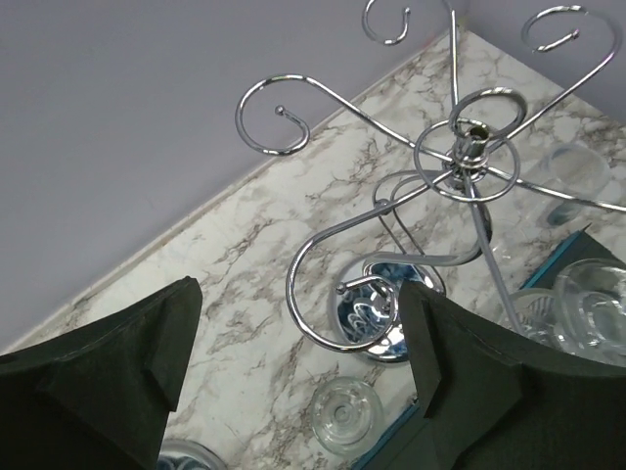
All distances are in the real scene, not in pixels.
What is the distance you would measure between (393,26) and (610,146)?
39.1 centimetres

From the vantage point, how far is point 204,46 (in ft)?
1.319

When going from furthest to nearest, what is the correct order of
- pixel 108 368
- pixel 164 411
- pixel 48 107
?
pixel 48 107, pixel 164 411, pixel 108 368

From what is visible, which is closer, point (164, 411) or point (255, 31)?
point (164, 411)

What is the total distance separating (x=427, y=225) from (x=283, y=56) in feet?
0.988

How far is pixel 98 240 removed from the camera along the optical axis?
48.8cm

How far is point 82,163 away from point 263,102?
9.39 inches

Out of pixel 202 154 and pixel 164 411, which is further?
pixel 202 154

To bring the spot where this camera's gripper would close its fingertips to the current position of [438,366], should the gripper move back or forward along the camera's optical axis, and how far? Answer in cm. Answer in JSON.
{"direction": "back", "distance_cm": 4.4}

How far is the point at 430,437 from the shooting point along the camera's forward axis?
15.72 inches

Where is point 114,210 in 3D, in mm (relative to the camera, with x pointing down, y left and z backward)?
(-37, 250, -473)

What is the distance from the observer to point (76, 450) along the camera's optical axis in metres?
0.074

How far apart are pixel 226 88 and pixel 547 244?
1.565 ft

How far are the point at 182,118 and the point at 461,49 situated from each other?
529 millimetres

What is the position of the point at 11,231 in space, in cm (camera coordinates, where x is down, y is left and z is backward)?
(-0.9, 31.7, -39.4)

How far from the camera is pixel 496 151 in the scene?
1.961 ft

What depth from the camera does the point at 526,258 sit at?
0.524 metres

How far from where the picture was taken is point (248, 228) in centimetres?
55.5

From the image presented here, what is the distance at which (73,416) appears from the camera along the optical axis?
0.237ft

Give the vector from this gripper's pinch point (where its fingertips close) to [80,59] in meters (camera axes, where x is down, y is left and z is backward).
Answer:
(-0.175, 0.197, -0.178)

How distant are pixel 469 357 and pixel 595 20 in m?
0.735

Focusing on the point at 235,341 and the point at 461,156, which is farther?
the point at 235,341

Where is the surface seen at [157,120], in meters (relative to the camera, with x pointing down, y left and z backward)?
(-0.133, 0.178, -0.428)

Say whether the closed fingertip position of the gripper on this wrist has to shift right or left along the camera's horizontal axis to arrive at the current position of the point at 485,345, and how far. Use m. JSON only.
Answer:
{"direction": "right", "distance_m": 0.043}

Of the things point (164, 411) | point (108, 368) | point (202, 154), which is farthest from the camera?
point (202, 154)

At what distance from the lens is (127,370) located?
0.092m

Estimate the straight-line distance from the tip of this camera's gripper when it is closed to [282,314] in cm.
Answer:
36.4
